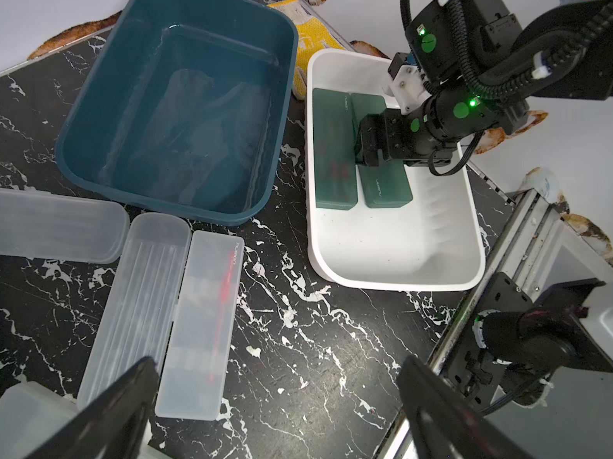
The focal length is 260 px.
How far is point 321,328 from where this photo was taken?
360 millimetres

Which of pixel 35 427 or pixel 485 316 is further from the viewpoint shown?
pixel 485 316

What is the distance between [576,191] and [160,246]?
704mm

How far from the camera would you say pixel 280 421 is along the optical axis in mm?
315

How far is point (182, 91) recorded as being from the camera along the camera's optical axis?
1.296ft

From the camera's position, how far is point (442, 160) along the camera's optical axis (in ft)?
1.106

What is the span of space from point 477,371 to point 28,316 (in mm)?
573

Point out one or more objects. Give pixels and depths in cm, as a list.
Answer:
- blue box [78, 138]: 28.1 cm
- table [320, 338]: 35.6 cm
- white box [399, 246]: 42.6 cm

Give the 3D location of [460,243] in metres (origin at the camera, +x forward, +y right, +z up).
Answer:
(0.402, 0.220, -0.018)

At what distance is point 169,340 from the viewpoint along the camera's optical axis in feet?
0.968

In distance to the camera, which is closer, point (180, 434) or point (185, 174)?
point (180, 434)

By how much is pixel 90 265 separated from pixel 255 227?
21.1 cm

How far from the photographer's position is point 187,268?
31.4 cm

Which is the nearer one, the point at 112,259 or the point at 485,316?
the point at 112,259

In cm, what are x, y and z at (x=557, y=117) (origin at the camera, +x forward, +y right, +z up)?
(47.1, 41.1, 17.4)

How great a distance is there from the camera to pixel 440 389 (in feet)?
0.266

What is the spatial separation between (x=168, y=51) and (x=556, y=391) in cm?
78.6

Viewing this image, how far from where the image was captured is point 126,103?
1.153 feet
